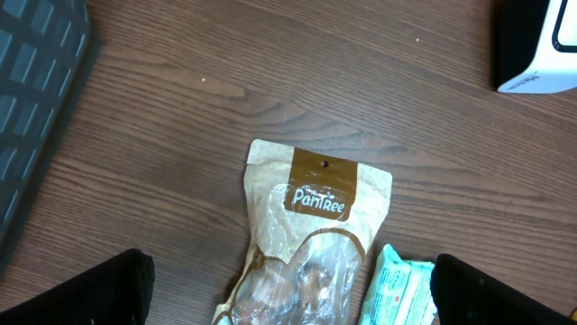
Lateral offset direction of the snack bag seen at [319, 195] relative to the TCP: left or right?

right

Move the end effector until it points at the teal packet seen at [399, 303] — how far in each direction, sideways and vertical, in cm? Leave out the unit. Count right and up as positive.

[11.0, -18.0]

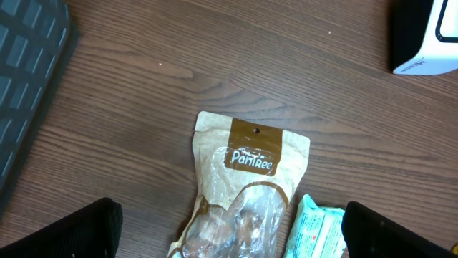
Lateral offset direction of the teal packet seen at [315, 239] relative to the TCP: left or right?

right

